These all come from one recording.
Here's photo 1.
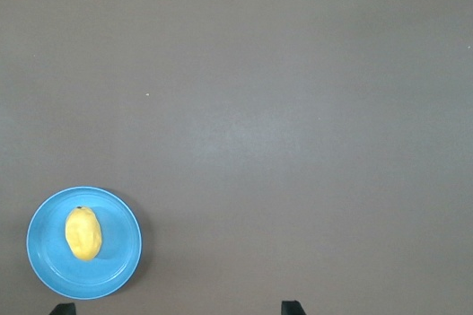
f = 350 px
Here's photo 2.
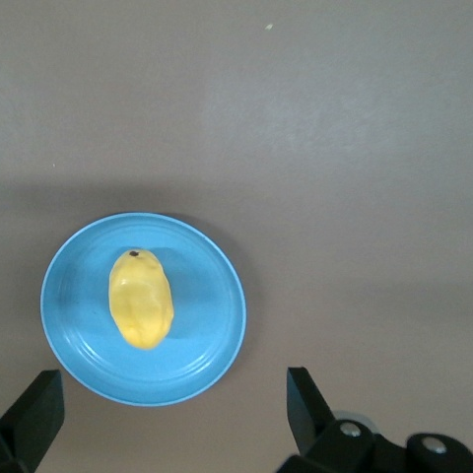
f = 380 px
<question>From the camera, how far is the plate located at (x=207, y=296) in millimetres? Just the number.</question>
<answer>372</answer>
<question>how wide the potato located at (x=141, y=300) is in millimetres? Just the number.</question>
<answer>53</answer>
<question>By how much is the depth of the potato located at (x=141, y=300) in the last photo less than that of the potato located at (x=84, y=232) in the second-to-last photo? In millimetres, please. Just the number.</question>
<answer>243</answer>
